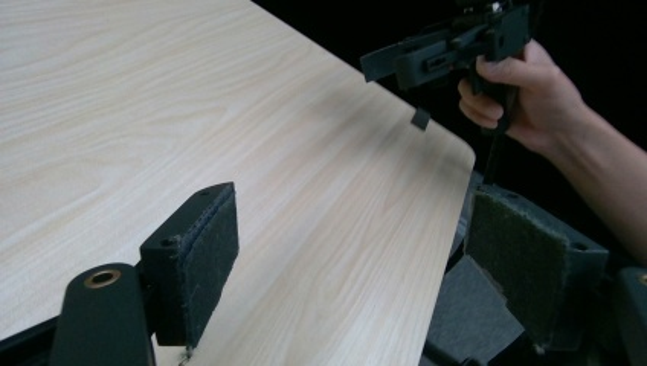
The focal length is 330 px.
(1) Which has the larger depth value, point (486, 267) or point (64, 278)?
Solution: point (64, 278)
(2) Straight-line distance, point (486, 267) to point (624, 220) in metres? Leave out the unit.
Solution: 0.317
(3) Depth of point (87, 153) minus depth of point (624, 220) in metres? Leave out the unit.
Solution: -0.082
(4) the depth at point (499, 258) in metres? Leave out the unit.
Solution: 0.083
